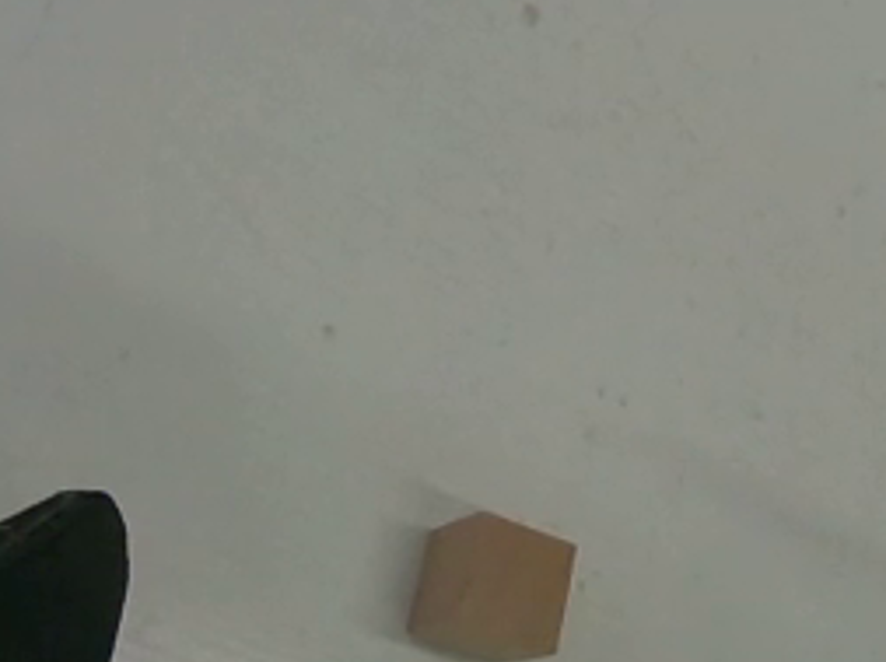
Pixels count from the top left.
Hey, how wide's the cube? Answer in a sentence.
The real-world width of the cube is close to 4.0cm.
Distance of the cube from the lens? Answer in a sentence.
Along the camera's viewing axis, the cube is 35.8cm out.
